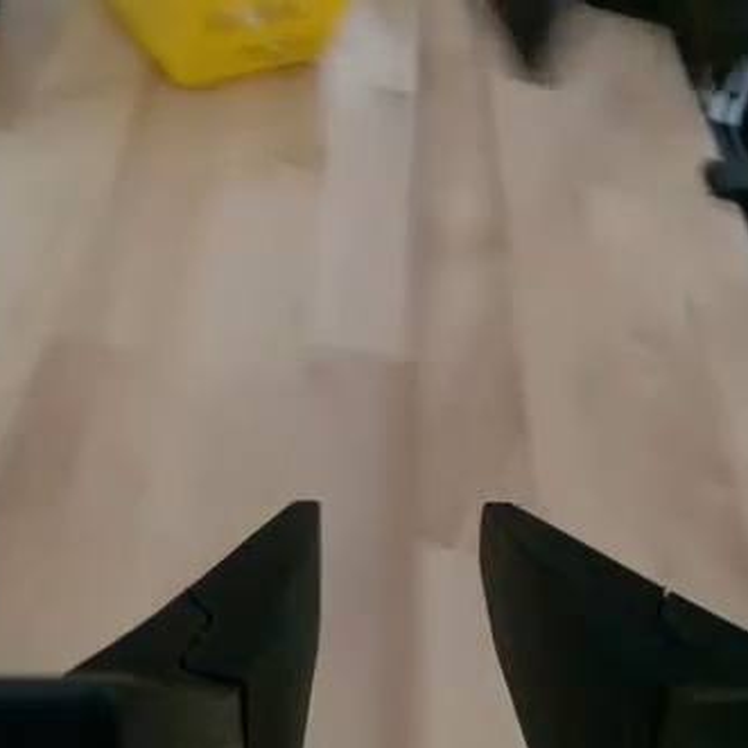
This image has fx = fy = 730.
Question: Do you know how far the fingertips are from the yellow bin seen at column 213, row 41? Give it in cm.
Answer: Around 30.3 cm.

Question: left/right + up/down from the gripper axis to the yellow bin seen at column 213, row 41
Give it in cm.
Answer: Left: 6.9 cm, then up: 10.2 cm.

